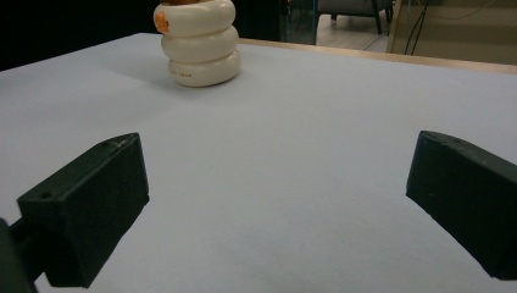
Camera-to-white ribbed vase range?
Maybe 12.6 inches.
